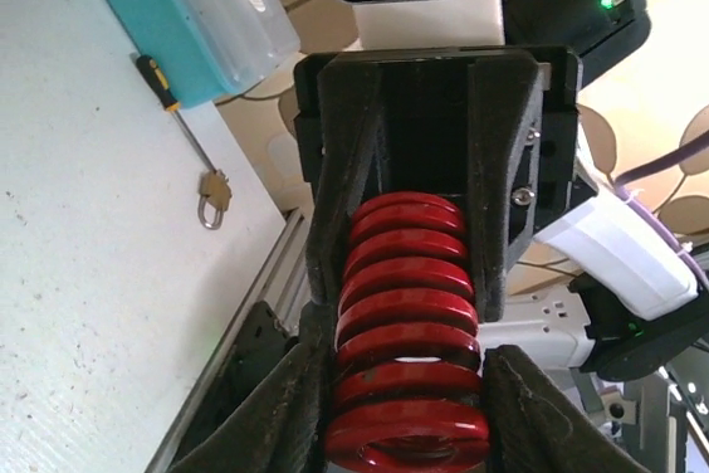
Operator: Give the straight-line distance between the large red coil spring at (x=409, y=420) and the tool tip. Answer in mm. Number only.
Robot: 19
